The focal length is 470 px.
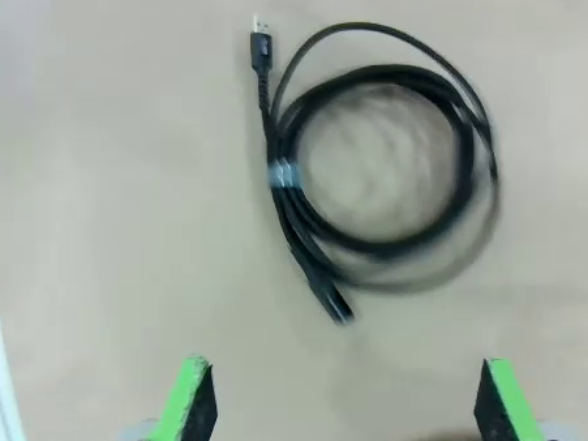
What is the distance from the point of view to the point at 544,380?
281mm

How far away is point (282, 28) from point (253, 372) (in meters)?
0.22

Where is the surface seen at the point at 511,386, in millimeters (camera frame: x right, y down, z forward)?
(60, 46, 115)

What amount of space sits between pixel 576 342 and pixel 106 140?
1.139 feet

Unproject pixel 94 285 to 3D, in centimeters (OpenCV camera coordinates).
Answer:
(-13.0, 4.0, 28.5)

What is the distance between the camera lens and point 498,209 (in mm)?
283

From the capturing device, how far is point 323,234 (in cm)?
27.4

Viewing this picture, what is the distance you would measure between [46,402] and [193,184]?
18.7 cm

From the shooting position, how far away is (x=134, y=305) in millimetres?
284

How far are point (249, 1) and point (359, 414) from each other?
276 mm

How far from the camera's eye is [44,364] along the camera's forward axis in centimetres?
28.4

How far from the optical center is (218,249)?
0.933ft

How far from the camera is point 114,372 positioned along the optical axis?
28.4 centimetres

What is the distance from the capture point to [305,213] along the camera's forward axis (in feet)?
0.89

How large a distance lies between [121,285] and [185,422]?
191 mm

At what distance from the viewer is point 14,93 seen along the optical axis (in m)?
0.29

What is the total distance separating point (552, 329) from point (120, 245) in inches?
11.47

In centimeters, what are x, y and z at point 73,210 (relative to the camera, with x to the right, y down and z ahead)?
(-14.4, -0.8, 28.6)
